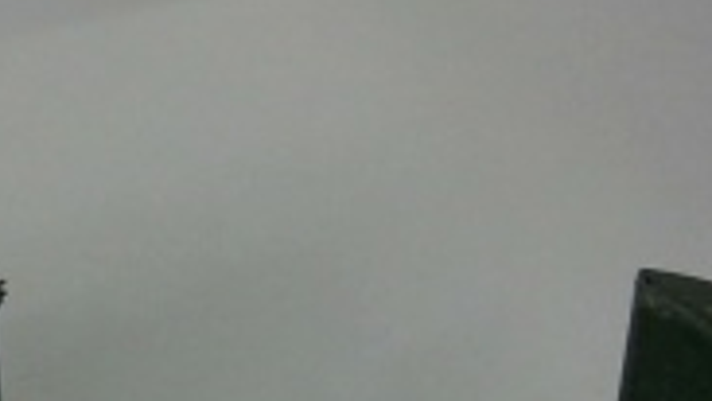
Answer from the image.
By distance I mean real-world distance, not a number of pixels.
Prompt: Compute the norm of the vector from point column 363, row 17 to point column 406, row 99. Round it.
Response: 0.03 metres

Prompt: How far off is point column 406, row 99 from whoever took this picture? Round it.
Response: 0.20 metres

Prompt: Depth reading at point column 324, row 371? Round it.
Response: 0.15 metres

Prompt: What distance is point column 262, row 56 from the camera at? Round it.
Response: 0.20 metres

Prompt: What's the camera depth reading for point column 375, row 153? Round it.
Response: 0.19 metres

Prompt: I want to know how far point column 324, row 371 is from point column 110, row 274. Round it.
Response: 0.04 metres

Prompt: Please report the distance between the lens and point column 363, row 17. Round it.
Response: 0.22 metres

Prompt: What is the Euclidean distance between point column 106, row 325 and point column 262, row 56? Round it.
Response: 0.08 metres

